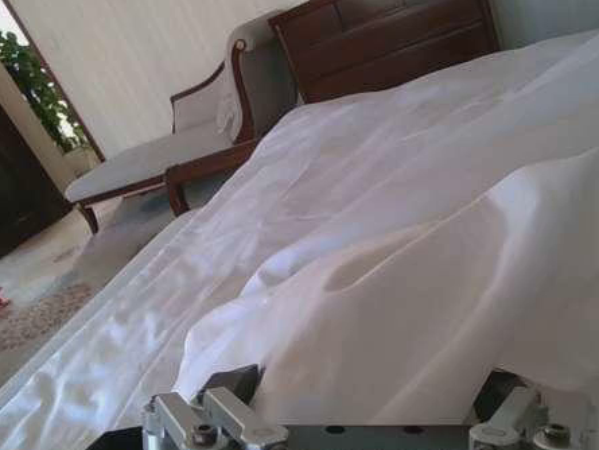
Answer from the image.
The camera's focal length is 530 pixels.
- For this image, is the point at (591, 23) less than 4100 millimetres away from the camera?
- Yes
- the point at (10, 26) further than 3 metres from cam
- Yes
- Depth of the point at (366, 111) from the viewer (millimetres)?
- 1300 millimetres
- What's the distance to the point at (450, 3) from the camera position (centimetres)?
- 265.8 centimetres
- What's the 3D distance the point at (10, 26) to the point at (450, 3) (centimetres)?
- 350.6 centimetres
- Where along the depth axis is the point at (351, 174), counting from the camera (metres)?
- 0.946 metres
